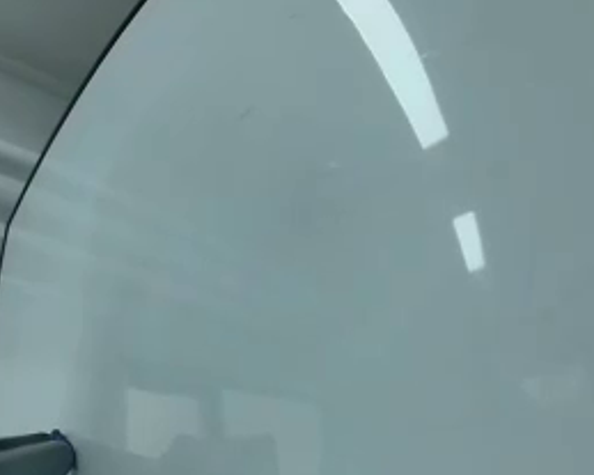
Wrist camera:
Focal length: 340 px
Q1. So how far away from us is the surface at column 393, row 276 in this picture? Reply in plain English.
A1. Seen from the camera, the surface at column 393, row 276 lies at a depth of 11.2 centimeters.

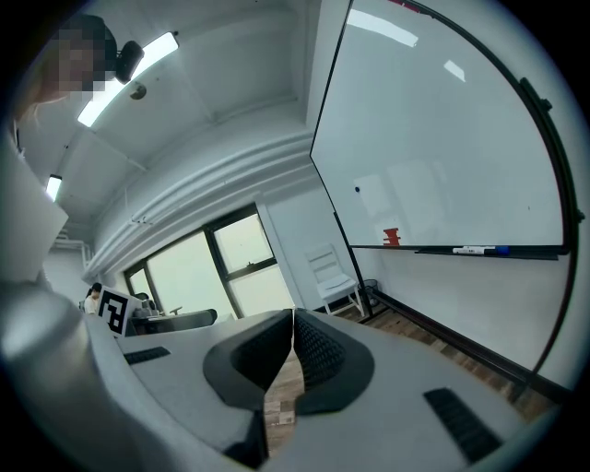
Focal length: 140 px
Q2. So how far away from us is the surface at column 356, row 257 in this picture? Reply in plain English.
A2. Seen from the camera, the surface at column 356, row 257 lies at a depth of 171.1 centimeters.

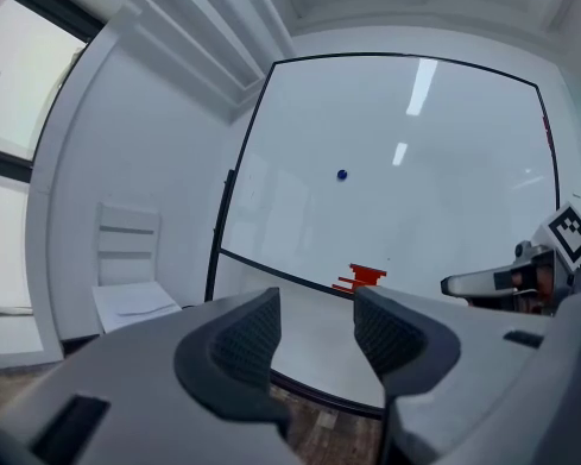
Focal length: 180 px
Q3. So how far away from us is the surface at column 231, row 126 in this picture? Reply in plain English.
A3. Seen from the camera, the surface at column 231, row 126 lies at a depth of 125.5 centimeters.

